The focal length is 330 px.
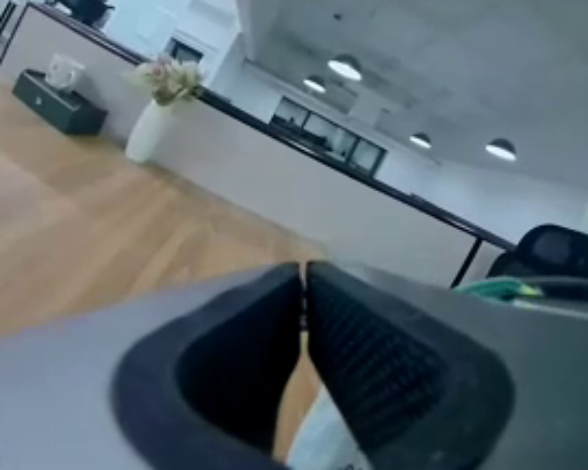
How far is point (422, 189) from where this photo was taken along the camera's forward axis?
6590 mm

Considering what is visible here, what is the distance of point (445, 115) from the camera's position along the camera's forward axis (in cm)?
545.9

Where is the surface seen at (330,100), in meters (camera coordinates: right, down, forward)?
(0.710, -2.489, 5.774)

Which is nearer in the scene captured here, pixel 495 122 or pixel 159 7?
pixel 159 7

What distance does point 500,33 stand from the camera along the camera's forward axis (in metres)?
3.089

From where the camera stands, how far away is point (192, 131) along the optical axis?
0.904 meters

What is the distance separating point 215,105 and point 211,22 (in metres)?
4.436

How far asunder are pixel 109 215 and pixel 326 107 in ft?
19.232

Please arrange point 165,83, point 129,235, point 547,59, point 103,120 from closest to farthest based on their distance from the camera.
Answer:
point 129,235, point 165,83, point 103,120, point 547,59

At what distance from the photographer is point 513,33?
2971 millimetres

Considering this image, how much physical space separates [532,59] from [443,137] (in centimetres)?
263.9

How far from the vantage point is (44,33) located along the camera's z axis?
729mm

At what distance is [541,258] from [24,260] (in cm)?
128.1

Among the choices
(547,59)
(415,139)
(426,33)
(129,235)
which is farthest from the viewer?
(415,139)

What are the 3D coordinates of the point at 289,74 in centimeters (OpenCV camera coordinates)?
(-8.8, -291.2, 550.4)

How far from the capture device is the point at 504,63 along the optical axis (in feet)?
12.005

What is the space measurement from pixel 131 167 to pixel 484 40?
14.766ft

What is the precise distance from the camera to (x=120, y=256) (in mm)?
468

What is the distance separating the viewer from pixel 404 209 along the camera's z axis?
1075 millimetres

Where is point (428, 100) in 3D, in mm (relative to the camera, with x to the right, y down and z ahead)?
(2574, -2380, 5502)

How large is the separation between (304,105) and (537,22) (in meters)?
4.098

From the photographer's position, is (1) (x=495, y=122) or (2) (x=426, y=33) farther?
(1) (x=495, y=122)

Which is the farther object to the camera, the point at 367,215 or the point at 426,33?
the point at 426,33
